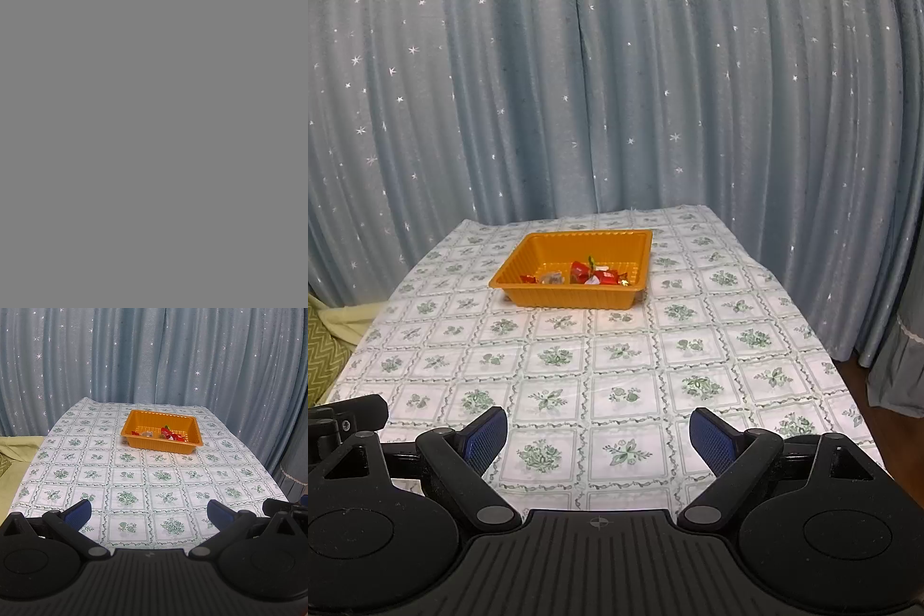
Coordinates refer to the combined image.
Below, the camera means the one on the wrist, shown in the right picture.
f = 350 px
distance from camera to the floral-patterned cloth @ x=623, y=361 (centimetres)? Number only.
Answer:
50.1
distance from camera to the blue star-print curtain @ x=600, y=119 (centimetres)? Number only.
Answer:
90.0
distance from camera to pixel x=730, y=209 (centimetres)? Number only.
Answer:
113.0
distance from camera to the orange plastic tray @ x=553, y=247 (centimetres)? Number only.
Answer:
74.7
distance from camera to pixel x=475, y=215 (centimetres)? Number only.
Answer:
105.3
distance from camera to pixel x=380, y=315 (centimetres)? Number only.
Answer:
66.0
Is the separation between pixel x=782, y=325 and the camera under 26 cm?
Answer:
No.
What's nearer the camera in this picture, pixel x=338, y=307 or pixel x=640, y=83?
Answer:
pixel x=640, y=83
